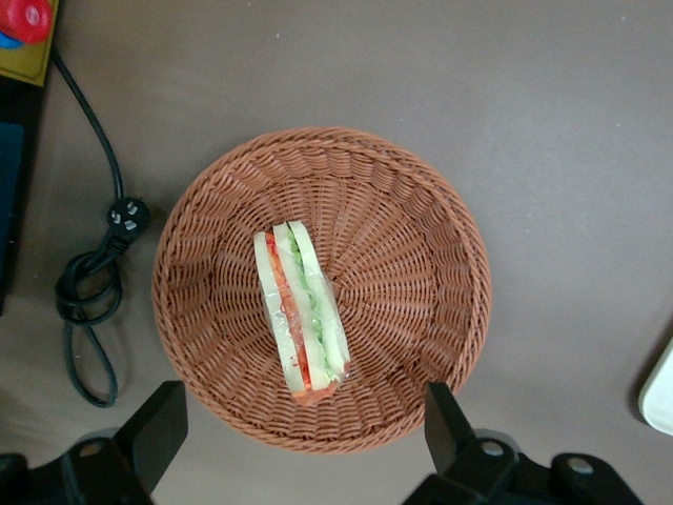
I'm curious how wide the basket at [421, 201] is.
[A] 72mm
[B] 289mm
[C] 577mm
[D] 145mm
[B] 289mm
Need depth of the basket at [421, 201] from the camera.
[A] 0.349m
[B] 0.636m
[A] 0.349m
